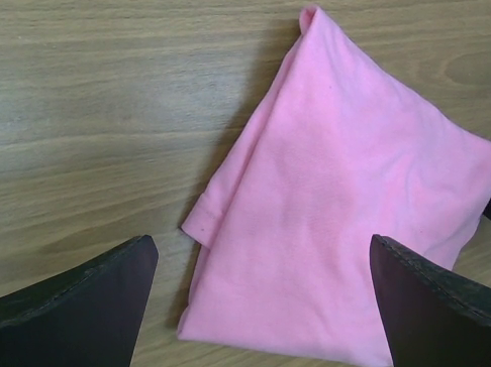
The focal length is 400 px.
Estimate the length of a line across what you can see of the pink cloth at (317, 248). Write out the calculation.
Physical span ≈ 20.3 cm
Endpoints: (261, 350), (406, 88)
Span in pixels = sqrt((406 - 261)^2 + (350 - 88)^2) = 299 px
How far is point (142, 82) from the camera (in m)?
0.214
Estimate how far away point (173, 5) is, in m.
0.217
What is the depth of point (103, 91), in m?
0.205
